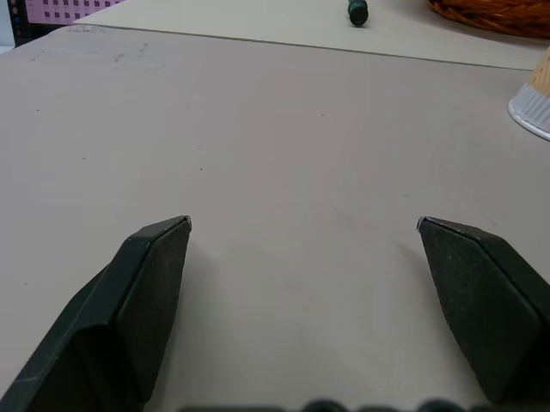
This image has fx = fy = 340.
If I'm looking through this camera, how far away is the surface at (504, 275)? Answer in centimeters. 6.6cm
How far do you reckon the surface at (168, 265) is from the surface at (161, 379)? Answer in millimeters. 28mm
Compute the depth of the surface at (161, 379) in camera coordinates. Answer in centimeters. 8.2cm
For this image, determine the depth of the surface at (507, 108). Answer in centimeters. 20.2cm
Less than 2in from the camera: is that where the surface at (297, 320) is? nope
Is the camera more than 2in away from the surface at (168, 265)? yep
